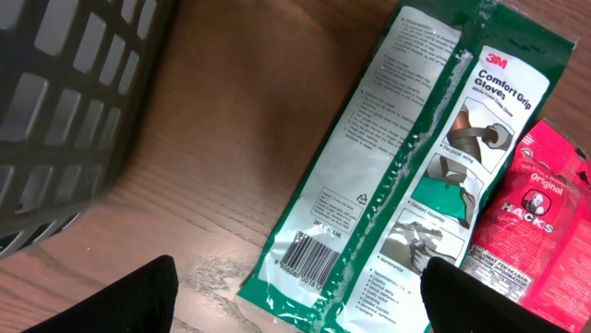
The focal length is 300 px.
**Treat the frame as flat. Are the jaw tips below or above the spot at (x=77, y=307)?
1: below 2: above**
2

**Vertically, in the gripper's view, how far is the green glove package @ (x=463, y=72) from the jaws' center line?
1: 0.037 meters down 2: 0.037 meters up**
2

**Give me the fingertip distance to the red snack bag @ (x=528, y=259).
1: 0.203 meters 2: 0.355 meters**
1

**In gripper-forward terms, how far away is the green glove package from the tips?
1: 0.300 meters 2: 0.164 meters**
2

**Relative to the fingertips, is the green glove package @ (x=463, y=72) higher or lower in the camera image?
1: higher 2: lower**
1

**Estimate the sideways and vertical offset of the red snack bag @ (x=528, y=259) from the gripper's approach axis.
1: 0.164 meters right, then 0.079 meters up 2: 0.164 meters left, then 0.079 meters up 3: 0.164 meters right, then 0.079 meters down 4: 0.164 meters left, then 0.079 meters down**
3

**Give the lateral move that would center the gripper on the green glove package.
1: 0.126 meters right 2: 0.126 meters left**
1

